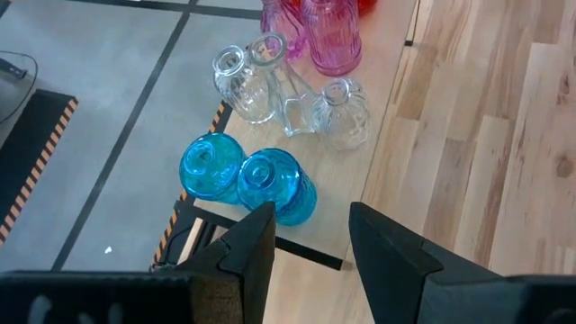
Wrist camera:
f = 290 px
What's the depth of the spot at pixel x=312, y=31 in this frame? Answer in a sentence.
Relative to the camera, the spot at pixel x=312, y=31 sits at a depth of 0.319 metres.

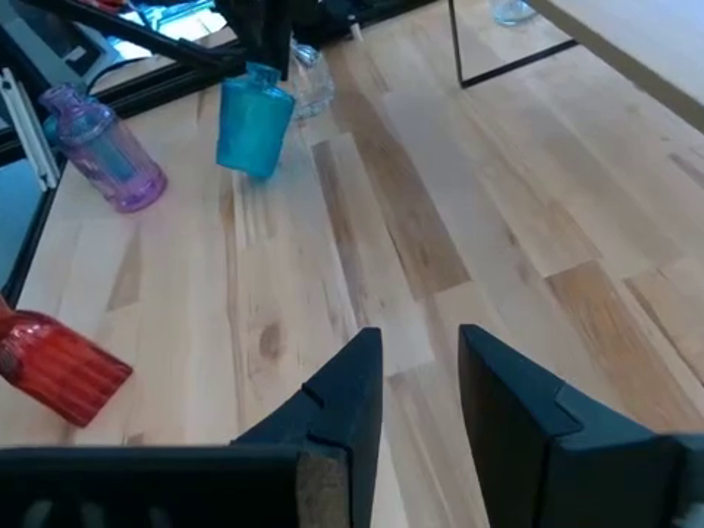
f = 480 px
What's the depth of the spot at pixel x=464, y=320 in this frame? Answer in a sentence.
Relative to the camera, the spot at pixel x=464, y=320 sits at a depth of 0.320 metres.

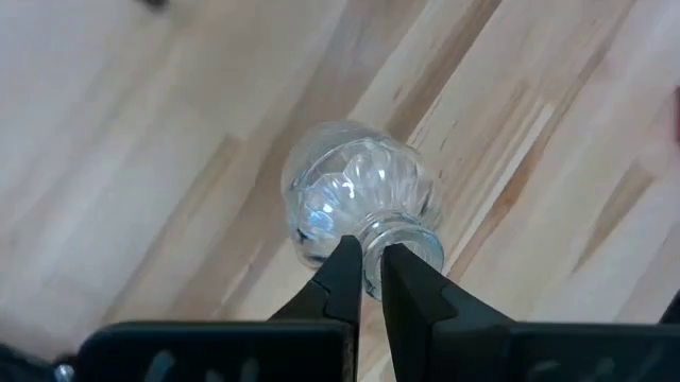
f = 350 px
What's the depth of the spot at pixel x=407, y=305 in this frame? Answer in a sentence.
Relative to the camera, the spot at pixel x=407, y=305 sits at a depth of 0.072 metres.

